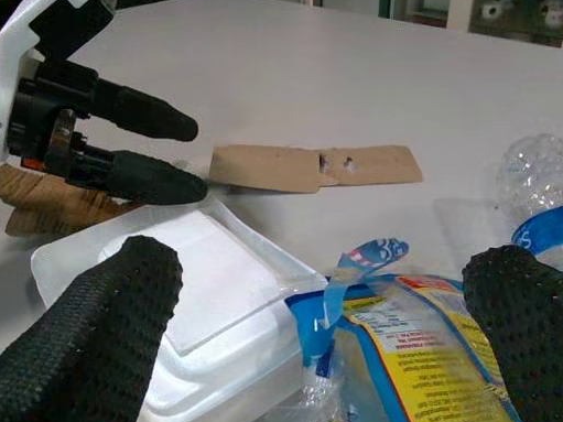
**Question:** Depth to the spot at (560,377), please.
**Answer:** 2.7 in

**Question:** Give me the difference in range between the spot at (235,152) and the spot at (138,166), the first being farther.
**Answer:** 3.7 in

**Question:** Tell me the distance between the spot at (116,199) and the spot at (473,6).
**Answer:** 40.7 in

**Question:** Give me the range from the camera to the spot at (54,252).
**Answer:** 9.7 in

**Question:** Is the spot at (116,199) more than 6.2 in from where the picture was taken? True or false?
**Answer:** true

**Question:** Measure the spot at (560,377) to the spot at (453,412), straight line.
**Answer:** 2.7 in

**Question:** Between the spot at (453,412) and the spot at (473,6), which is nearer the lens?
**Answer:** the spot at (453,412)

